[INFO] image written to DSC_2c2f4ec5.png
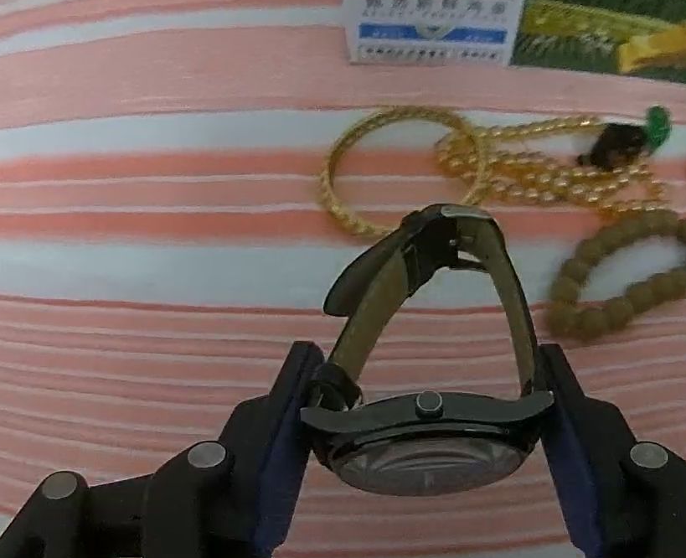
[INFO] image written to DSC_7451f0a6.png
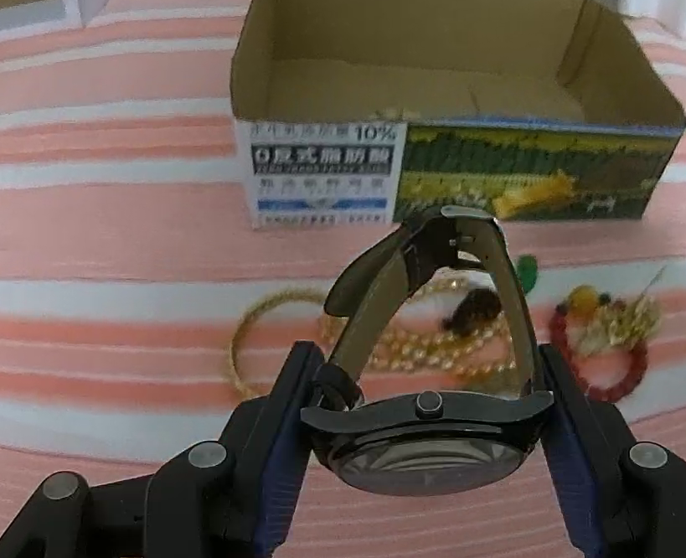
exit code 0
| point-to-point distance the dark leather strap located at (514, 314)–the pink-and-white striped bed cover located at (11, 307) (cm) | 29 |
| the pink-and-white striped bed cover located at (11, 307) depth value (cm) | 27 |
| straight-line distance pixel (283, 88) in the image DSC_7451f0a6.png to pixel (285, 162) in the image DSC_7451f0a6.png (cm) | 16 |
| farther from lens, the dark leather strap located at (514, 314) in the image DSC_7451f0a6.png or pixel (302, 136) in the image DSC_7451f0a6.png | pixel (302, 136) in the image DSC_7451f0a6.png |
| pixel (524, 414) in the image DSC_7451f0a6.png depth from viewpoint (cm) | 9 |
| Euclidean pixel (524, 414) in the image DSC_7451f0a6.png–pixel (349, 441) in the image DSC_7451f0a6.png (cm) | 3 |
